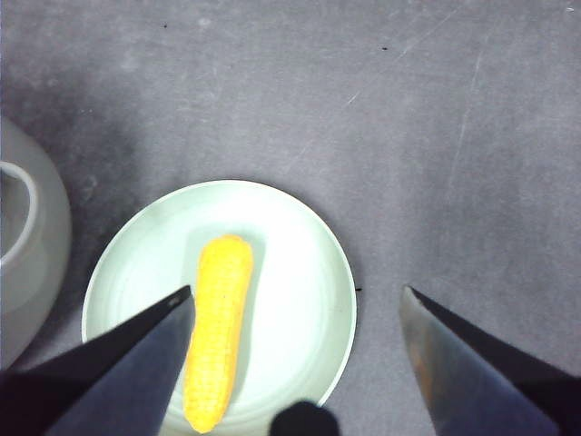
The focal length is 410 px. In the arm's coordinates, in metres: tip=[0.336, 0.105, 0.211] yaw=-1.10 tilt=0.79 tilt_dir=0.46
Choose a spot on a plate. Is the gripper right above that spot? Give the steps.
Plate: pixel (299, 264)
Spot straight below the gripper: (291, 355)
Offset right in the picture ≈ 0.006 m
Offset up in the picture ≈ 0.069 m
Picture right, in the arm's axes = (cos(yaw), sin(yaw)) = (cos(-1.10), sin(-1.10)) = (0.454, -0.891)
Picture up, in the arm's axes = (-sin(yaw), cos(yaw)) = (0.891, 0.454)
Move = offset right * picture right + offset up * picture up = 0.006 * (0.454, -0.891) + 0.069 * (0.891, 0.454) = (0.064, 0.026) m
Target = tip + move = (0.336, 0.105) + (0.064, 0.026) = (0.400, 0.131) m
Distance to move = sqrt(0.064^2 + 0.026^2) = 0.069 m
Lined up (within 0.02 m)? 0.069 >= 0.02, so no
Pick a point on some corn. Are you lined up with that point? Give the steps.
Corn: pixel (218, 326)
Spot straight below the gripper: (291, 355)
Offset right in the picture ≈ -0.050 m
Offset up in the picture ≈ 0.014 m
Picture right, in the arm's axes = (cos(yaw), sin(yaw)) = (cos(-1.10), sin(-1.10)) = (0.454, -0.891)
Picture up, in the arm's axes = (-sin(yaw), cos(yaw)) = (0.891, 0.454)
Move = offset right * picture right + offset up * picture up = -0.050 * (0.454, -0.891) + 0.014 * (0.891, 0.454) = (-0.010, 0.051) m
Target = tip + move = (0.336, 0.105) + (-0.010, 0.051) = (0.326, 0.156) m
Distance to move = sqrt((-0.010)^2 + 0.051^2) = 0.052 m
Lined up (within 0.02 m)? 0.052 >= 0.02, so no
